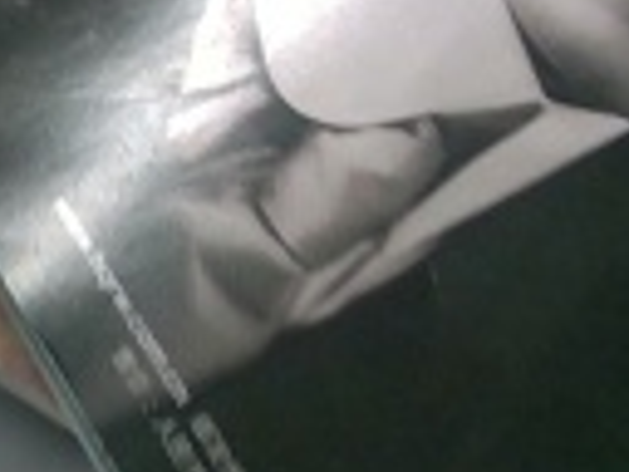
- Please report the distance between the lens and the portrait magazine at (385, 12).
[A] 5 in
[B] 3 in
- A
- Would pixel (533, 135) be farther from the viewpoint than pixel (41, 307)?
[A] Yes
[B] No
- A
- Find the depth of pixel (361, 61).
[A] 5 in
[B] 10 in
- A
- Could you estimate how far pixel (302, 95) is from the camera?
[A] 2 in
[B] 5 in
[C] 3 in
- B
- What's the range from the camera to pixel (385, 100)?
[A] 10 in
[B] 3 in
[C] 5 in
- C
- What distance is pixel (523, 307) from the camera at?
[A] 9 in
[B] 1 in
[C] 3 in
[D] 5 in
- D
- Between the portrait magazine at (385, 12) and pixel (41, 307), how far is it? Report lengths in inches. Roughly is fine.
- 2 in
